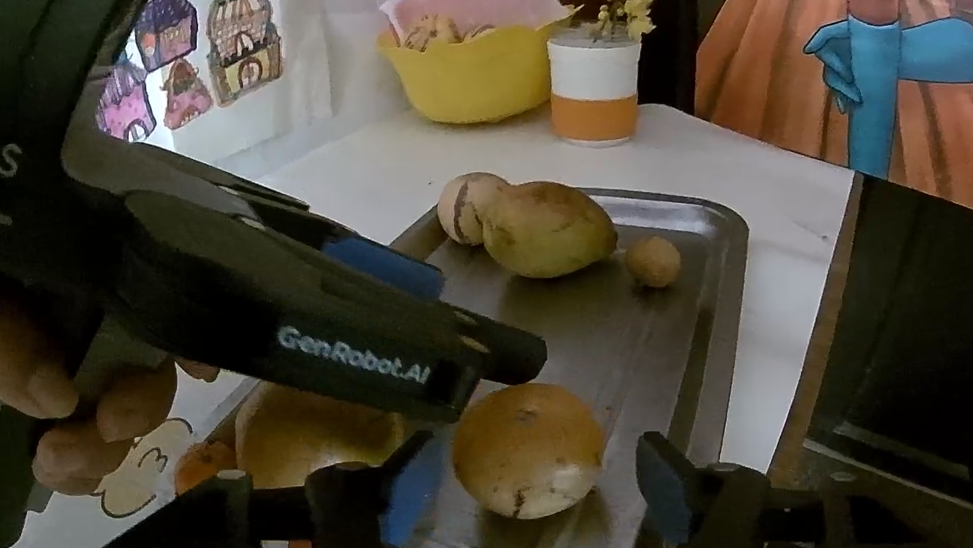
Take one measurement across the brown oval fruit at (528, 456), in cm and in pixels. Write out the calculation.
Physical size ~ 3.7 cm
Edge pixels: (528, 384), (528, 519)
Apparent size = 519 - 384 = 135 px
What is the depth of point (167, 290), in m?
0.082
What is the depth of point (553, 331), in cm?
26.4
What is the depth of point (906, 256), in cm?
67.9
